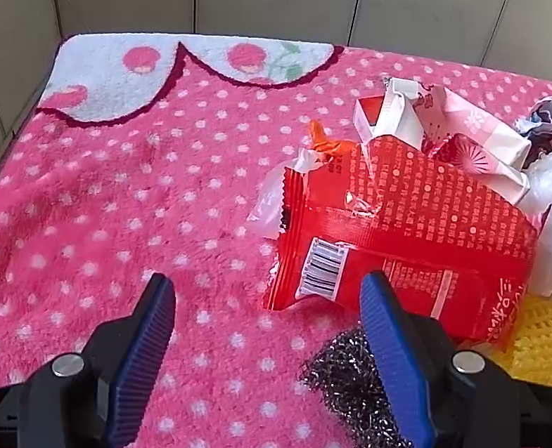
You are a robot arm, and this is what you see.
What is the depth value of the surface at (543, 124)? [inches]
9.6
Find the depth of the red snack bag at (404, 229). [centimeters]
16.3
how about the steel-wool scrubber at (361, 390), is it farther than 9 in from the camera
No
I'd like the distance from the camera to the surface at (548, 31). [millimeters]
966
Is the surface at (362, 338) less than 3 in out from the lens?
No
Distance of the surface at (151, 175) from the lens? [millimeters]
244
